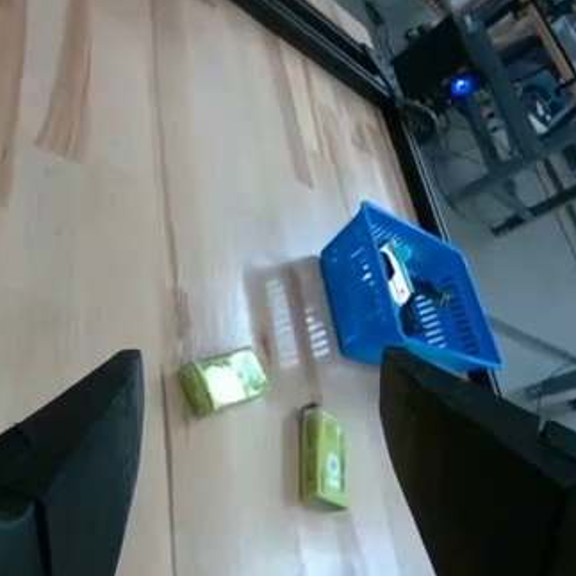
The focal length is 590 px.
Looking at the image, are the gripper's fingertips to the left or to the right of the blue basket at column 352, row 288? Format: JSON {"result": "left"}
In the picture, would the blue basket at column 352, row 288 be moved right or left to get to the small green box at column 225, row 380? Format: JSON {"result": "left"}
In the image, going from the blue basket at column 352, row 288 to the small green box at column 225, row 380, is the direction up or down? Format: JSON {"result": "down"}
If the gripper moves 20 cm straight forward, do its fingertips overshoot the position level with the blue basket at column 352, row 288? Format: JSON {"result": false}
